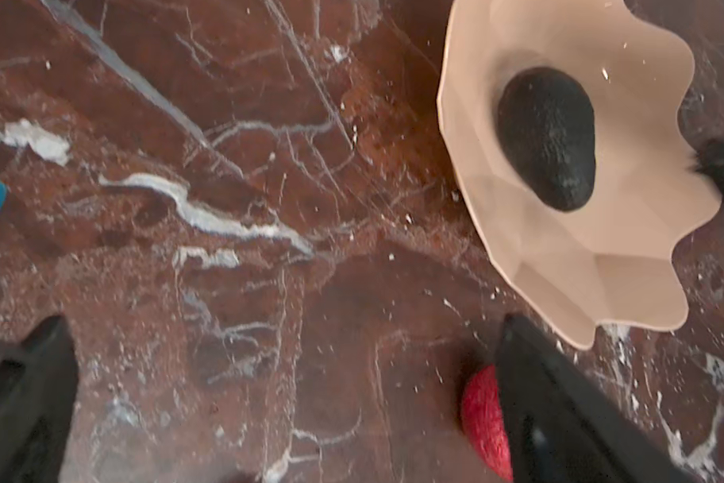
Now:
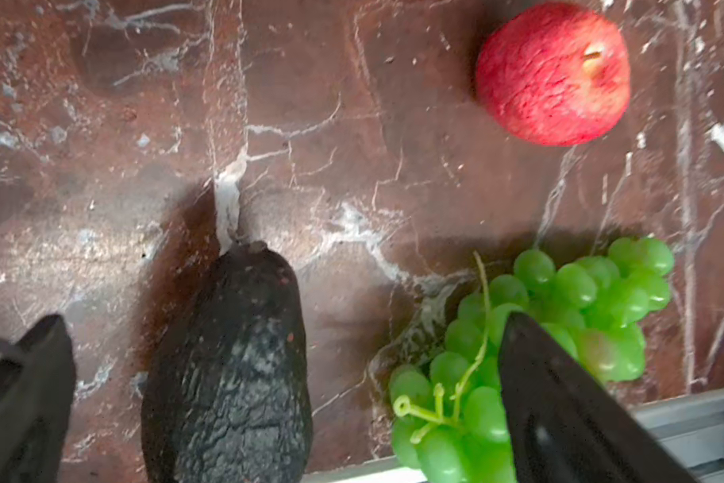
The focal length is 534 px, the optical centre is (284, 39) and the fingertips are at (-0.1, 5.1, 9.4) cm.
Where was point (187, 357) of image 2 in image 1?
out of view
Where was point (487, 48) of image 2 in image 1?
[470, 386]
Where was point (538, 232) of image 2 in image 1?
out of view
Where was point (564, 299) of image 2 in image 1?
out of view
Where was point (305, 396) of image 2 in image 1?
out of view
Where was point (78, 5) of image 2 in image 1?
[198, 316]
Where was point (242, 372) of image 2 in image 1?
out of view
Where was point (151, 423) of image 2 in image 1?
out of view
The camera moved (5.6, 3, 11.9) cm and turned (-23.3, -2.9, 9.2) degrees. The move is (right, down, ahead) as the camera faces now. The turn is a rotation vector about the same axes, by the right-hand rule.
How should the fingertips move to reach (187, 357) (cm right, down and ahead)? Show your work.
Match in image 1: out of view, so can't triangulate
Depth: about 17.1 cm
Right of the camera: about -3.1 cm
Down from the camera: about 9.5 cm
Offset = (right, down, depth) - fingertips = (-3.1, 9.5, 17.1) - (-0.1, 5.1, 9.4) = (-3.0, 4.4, 7.7) cm
If I closed now, would that point be between the fingertips? no
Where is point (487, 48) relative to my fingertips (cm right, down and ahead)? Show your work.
Match in image 1: (470, 386)
Lens distortion: small, but non-square pixels can throw off triangulation
Depth: about 23.9 cm
Right of the camera = (x - centre x) * depth / focal length = (487 - 284) * 23.9 / 534 = 9.1 cm
Down from the camera = (y - centre y) * depth / focal length = (48 - 39) * 23.9 / 534 = 0.4 cm
Offset = (right, down, depth) - fingertips = (9.1, 0.4, 23.9) - (-0.1, 5.1, 9.4) = (9.2, -4.7, 14.5) cm
If I closed now, would that point be between the fingertips? no
